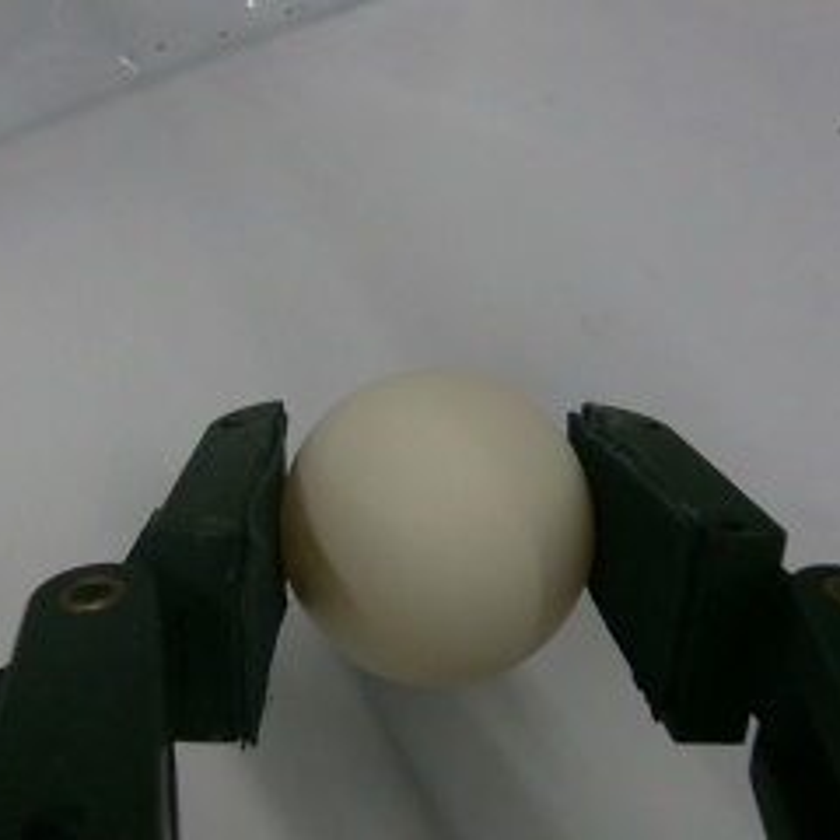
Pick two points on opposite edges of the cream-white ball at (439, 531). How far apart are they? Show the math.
Actual size: about 3.4 cm
Edges: (439, 372), (439, 684)
Size in the image = 684 - 372 = 312 px
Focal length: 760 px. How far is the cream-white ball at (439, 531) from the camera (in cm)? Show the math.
Distance = focal length * actual size / size in the image = 760 * 3.4 / 312 = 8.3 cm
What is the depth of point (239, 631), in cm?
7.1
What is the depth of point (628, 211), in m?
0.169
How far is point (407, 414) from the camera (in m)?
0.083
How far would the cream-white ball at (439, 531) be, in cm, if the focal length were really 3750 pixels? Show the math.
Distance = focal length * actual size / size in the image = 3750 * 3.4 / 312 = 40.9 cm
